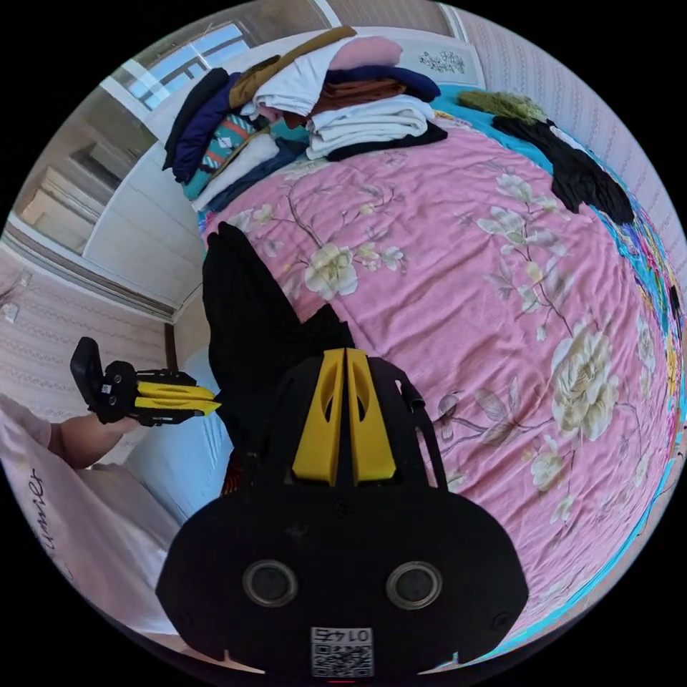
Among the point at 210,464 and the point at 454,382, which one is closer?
the point at 454,382

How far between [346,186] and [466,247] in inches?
9.77

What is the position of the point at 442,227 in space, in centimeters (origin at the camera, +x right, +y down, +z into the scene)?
(14.4, -17.9, 24.0)

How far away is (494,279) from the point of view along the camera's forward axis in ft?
0.696

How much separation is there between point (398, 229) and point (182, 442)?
52.1 centimetres

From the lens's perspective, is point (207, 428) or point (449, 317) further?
point (207, 428)

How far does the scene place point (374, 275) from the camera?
0.248 m

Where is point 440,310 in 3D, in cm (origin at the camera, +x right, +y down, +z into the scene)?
(11.6, -4.7, 22.2)

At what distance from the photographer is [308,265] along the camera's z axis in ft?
0.922

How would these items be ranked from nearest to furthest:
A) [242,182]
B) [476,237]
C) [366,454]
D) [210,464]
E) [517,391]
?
[366,454] → [517,391] → [476,237] → [210,464] → [242,182]

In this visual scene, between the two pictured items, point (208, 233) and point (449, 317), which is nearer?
point (449, 317)

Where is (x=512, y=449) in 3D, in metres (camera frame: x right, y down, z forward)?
(0.193, 0.114, 0.163)

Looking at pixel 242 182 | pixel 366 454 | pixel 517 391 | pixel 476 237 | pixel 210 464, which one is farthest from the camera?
pixel 242 182

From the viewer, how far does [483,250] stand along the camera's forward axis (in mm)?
221

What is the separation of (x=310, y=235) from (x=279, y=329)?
0.164m

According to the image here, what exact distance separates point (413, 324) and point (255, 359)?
0.217 meters

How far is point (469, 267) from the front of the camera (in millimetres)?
222

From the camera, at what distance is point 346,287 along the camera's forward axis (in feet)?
0.838

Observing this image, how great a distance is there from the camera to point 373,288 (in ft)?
0.805

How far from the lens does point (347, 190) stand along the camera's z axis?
0.985ft

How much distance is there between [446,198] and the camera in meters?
0.247

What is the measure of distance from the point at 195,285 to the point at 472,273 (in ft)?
5.545

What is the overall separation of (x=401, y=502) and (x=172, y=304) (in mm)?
1833
